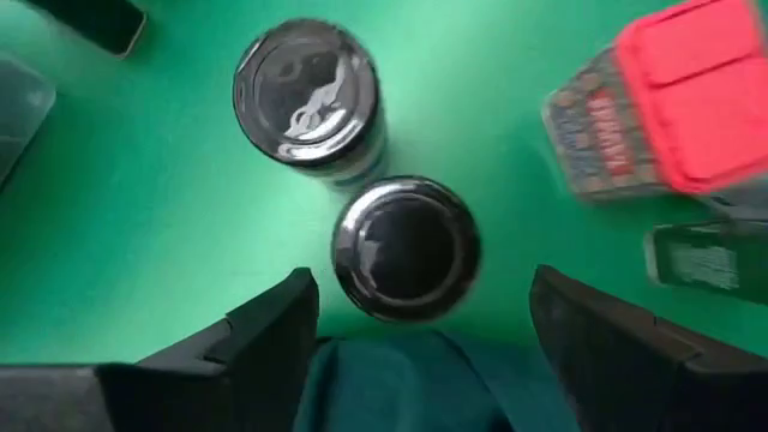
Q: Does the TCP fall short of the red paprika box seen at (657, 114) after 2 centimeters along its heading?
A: Yes.
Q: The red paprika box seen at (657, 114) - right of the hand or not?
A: Yes.
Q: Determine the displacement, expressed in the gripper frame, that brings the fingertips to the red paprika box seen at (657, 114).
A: Right 8.3 centimeters / up 4.4 centimeters / forward 4.2 centimeters.
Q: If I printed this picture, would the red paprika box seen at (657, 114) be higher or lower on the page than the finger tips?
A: Higher.
